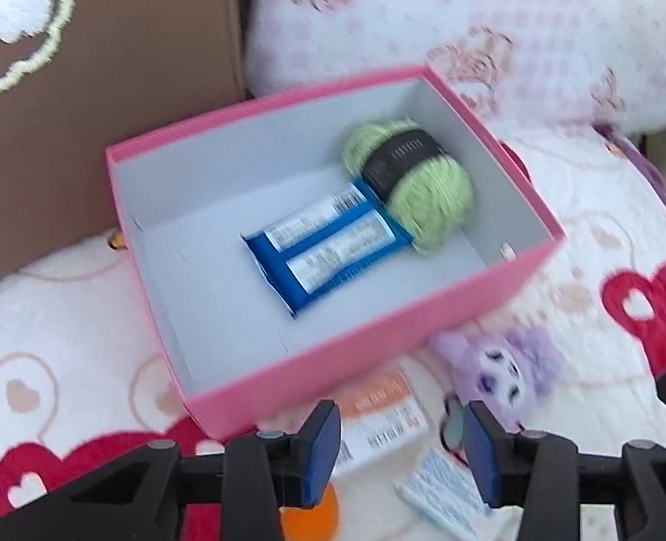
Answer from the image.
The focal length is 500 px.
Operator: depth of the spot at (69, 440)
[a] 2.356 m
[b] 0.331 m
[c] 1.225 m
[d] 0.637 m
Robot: b
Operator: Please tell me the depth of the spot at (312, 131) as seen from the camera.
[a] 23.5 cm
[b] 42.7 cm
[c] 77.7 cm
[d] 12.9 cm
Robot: b
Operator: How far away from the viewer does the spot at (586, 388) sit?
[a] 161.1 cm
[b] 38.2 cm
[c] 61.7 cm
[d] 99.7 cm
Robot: b
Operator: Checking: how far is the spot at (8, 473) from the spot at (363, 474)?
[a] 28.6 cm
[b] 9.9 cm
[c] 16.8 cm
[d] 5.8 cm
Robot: a
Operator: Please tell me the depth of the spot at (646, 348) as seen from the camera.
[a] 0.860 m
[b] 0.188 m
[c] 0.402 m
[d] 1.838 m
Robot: c
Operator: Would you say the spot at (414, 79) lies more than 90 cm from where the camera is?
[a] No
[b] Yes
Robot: a
